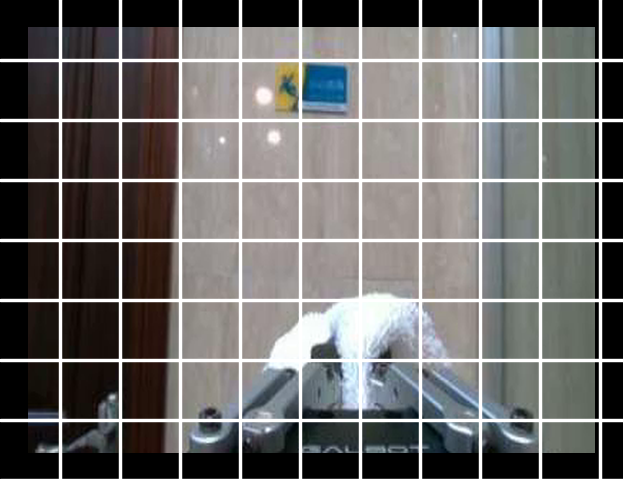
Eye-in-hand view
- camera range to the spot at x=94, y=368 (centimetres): 82.9
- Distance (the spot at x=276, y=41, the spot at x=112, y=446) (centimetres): 58.6
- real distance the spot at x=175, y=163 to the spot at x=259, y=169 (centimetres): 13.6
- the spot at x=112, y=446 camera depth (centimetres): 81.2
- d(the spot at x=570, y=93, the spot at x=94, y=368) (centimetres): 88.1
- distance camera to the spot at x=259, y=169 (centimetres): 75.6
